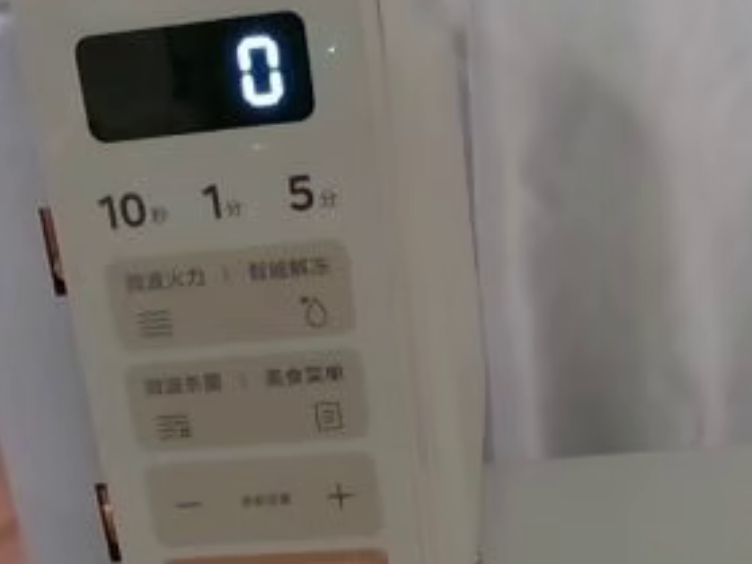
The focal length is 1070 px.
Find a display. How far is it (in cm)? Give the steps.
Position in the image: (211, 76)
Opposite edges: (83, 91), (307, 63)
Size in the image = sqrt((307 - 83)**2 + (91 - 63)**2) = 226 px
Actual size ~ 5.1 cm
Distance = focal length * actual size / size in the image = 1070 * 5.1 / 226 = 24.1 cm
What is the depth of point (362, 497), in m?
0.26
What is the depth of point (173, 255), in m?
0.25
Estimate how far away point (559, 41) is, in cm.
56.1
